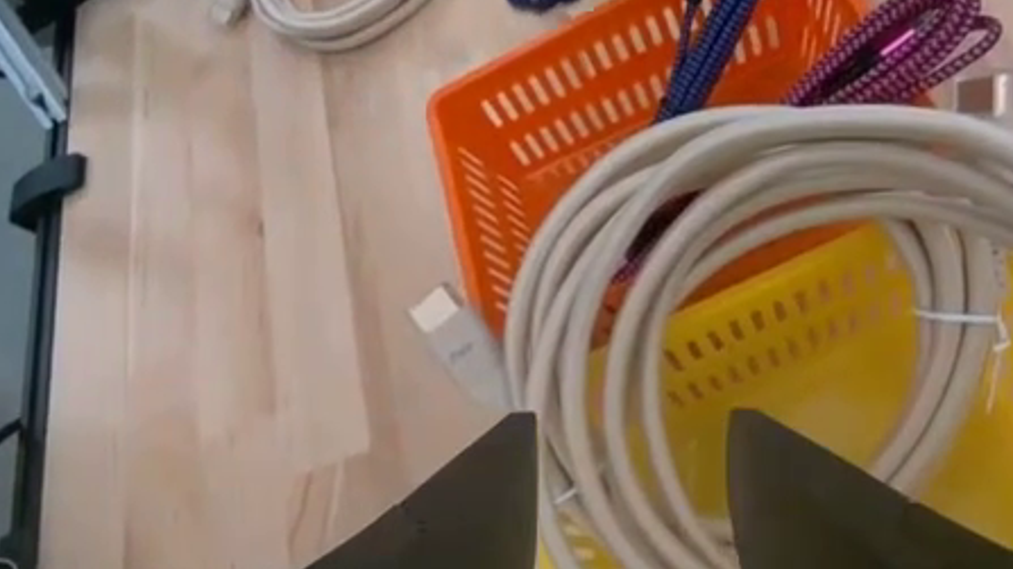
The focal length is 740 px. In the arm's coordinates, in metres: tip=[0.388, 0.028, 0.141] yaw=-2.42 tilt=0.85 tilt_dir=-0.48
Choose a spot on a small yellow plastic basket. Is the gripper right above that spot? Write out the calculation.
Small yellow plastic basket: pixel (789, 347)
Going straight down, the gripper lands at: (780, 547)
Error right in the picture ≈ 0.012 m
Error up in the picture ≈ 0.059 m
Picture right, in the arm's axes = (cos(yaw), sin(yaw)) = (cos(-2.42), sin(-2.42)) = (-0.751, -0.661)
Picture up, in the arm's axes = (-sin(yaw), cos(yaw)) = (0.661, -0.751)
Move = error right × picture right + error up × picture up = 0.012 × (-0.751, -0.661) + 0.059 × (0.661, -0.751) = (0.030, -0.052) m
Goal = tip + move = (0.388, 0.028) + (0.030, -0.052) = (0.418, -0.024) m
Distance to move = √(0.030² + (-0.052)²) = 0.060 m
Lined up (within 0.02 m)? 0.060 ≥ 0.02, so no
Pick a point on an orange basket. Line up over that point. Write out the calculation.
Orange basket: pixel (538, 114)
Going straight down, the gripper lands at: (780, 547)
Error right in the picture ≈ -0.072 m
Error up in the picture ≈ 0.165 m
Picture right, in the arm's axes = (cos(yaw), sin(yaw)) = (cos(-2.42), sin(-2.42)) = (-0.751, -0.661)
Picture up, in the arm's axes = (-sin(yaw), cos(yaw)) = (0.661, -0.751)
Move = error right × picture right + error up × picture up = -0.072 × (-0.751, -0.661) + 0.165 × (0.661, -0.751) = (0.163, -0.076) m
Goal = tip + move = (0.388, 0.028) + (0.163, -0.076) = (0.551, -0.048) m
Distance to move = √(0.163² + (-0.076)²) = 0.180 m
Lined up before moving (within 0.02 m)? 0.180 ≥ 0.02, so no
